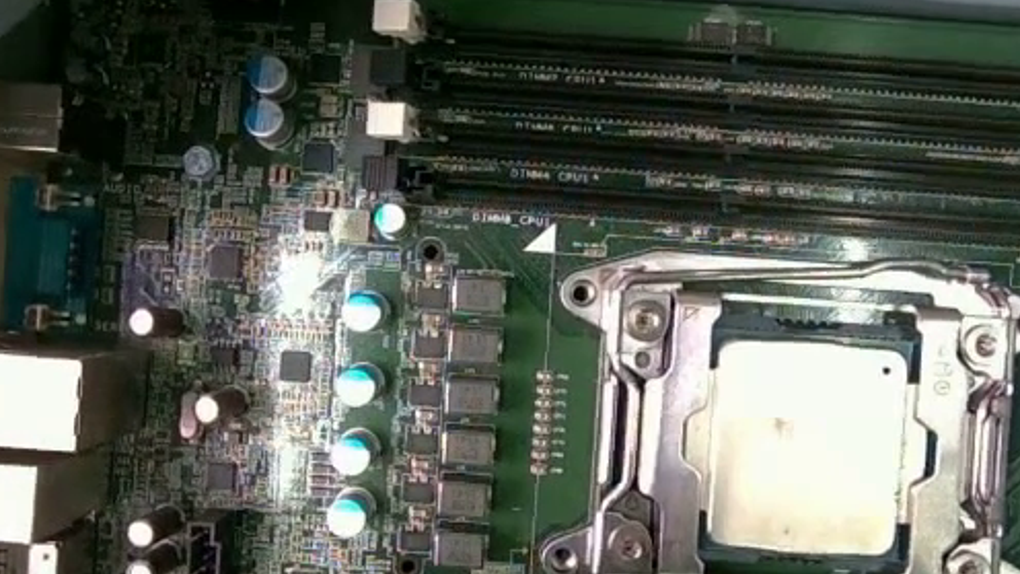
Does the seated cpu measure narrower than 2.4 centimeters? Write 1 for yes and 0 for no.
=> 0
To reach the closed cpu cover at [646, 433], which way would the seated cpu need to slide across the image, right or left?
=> Left
